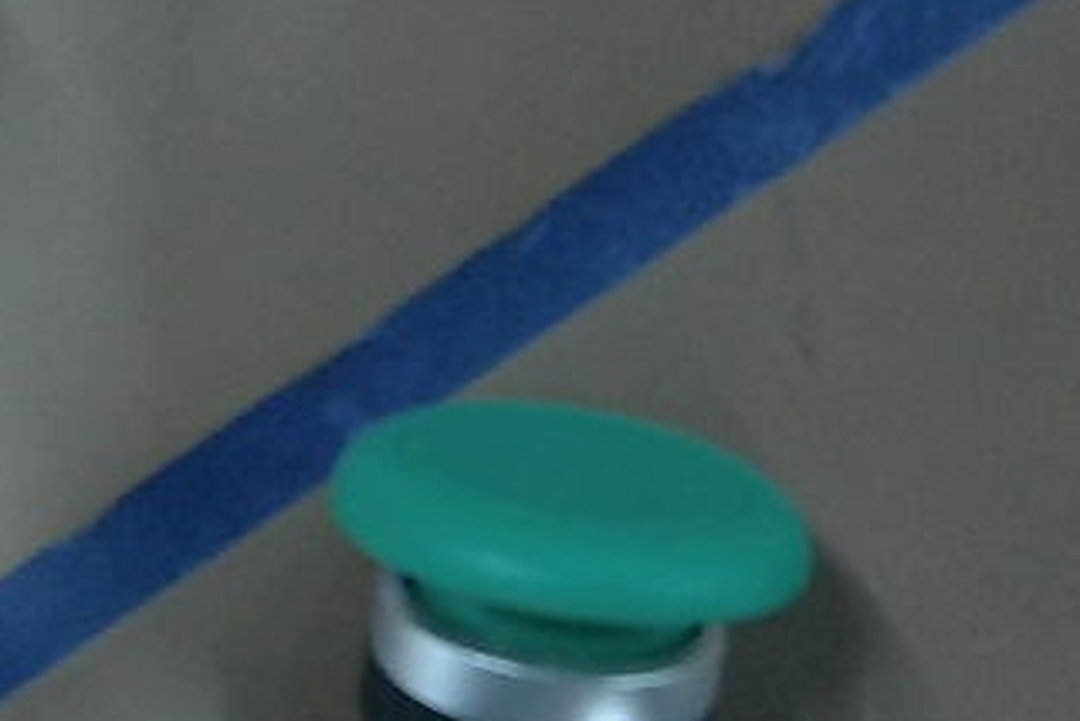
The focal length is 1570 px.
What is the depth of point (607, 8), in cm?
14.2
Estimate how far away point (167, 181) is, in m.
0.145
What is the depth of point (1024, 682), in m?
0.152
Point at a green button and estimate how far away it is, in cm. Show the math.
Position in the image: (563, 536)
Endpoints: (334, 494), (804, 577)
Size in the image = sqrt((804 - 334)**2 + (577 - 494)**2) = 477 px
Real size ~ 3.7 cm
Distance from the camera = focal length * real size / size in the image = 1570 * 3.7 / 477 = 12.2 cm
